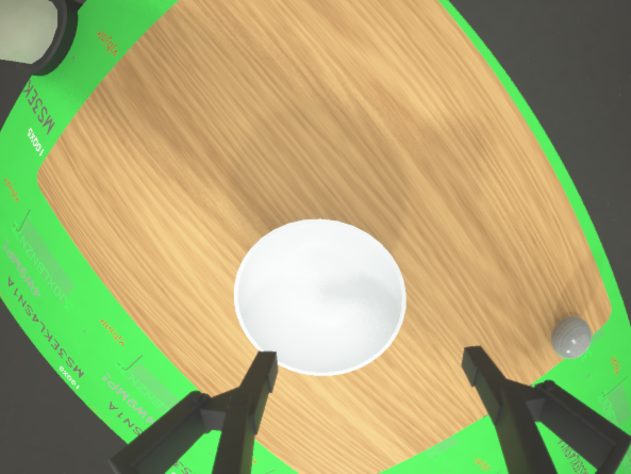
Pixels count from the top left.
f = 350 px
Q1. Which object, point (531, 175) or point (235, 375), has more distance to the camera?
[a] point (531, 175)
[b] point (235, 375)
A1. [b]

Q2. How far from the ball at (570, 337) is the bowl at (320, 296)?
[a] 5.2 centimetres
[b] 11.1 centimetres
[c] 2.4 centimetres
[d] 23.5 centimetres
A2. [d]

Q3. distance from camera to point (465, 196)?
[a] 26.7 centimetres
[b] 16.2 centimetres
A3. [a]

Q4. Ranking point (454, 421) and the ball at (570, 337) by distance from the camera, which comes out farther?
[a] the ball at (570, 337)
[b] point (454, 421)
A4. [b]

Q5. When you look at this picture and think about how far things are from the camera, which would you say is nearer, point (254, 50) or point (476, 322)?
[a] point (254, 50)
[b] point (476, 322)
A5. [a]

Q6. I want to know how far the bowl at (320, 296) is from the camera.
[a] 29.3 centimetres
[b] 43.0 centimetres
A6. [a]

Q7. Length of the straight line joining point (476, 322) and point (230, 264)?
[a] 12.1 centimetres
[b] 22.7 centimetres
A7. [b]

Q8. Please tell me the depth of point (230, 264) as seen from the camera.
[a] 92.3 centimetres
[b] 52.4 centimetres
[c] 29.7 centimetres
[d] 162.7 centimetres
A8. [c]

